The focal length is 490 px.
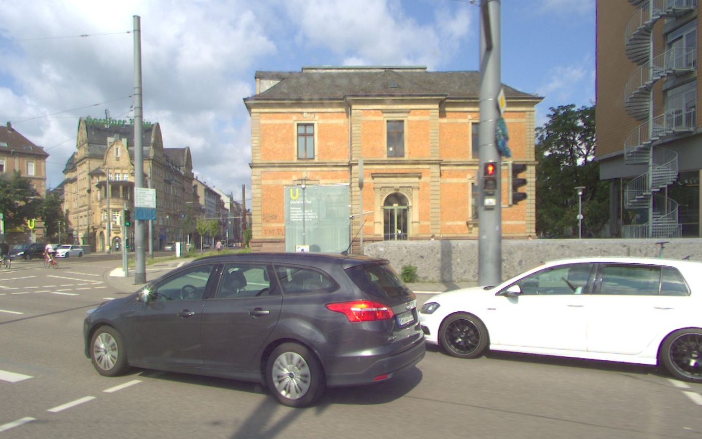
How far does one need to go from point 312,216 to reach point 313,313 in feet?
68.6

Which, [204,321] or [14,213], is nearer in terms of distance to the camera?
[204,321]

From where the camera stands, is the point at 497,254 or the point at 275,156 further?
the point at 275,156

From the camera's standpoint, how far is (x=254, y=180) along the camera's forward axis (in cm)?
3414

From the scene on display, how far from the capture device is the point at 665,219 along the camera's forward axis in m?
35.9

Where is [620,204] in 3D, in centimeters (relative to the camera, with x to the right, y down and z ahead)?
(1769, -86, 3405)

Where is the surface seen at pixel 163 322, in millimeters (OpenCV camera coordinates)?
(-2111, 1117, 5301)

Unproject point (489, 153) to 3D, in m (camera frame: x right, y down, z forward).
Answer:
(2.80, -1.28, 10.32)

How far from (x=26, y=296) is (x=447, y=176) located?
27451 millimetres

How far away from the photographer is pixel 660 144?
115 ft

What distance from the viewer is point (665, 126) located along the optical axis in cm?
3539

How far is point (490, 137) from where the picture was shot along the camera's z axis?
10.5 meters

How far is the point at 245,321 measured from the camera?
4.94 meters

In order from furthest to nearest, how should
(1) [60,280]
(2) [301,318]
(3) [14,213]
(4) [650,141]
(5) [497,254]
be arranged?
(3) [14,213], (4) [650,141], (1) [60,280], (5) [497,254], (2) [301,318]

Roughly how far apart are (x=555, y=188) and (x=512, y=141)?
34398mm

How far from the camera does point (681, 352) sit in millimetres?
5983

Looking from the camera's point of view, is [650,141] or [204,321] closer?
[204,321]

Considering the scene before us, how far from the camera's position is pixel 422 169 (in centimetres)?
3453

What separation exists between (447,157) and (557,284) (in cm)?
2924

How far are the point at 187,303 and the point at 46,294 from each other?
13.4 metres

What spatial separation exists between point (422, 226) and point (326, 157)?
26.6 feet

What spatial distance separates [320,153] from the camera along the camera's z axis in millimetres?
34738

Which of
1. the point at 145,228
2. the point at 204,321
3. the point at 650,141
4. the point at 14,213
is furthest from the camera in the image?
the point at 14,213
